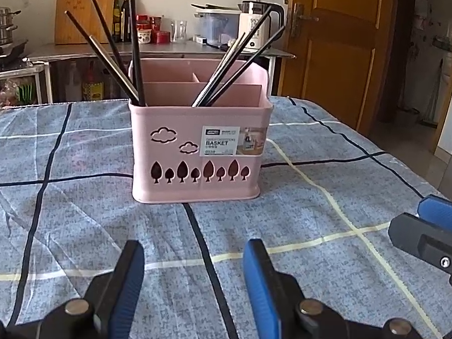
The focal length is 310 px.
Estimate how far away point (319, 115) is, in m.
0.633
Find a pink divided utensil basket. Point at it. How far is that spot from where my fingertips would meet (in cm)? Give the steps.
Where the fingertips would meet: pixel (191, 249), depth ~ 13.1 cm
Pink divided utensil basket: pixel (191, 153), depth ~ 32.0 cm
Forward = object depth - fingertip depth = 32.0 - 13.1 = 18.9 cm
Right of the fingertips ~ 0.0 cm
Down from the fingertips ~ -5.1 cm
Total distance = sqrt(forward**2 + right**2 + down**2) = sqrt(18.9**2 + 0.0**2 + (-5.1)**2) = 19.6 cm
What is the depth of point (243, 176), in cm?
34.6
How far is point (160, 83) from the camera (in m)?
0.324
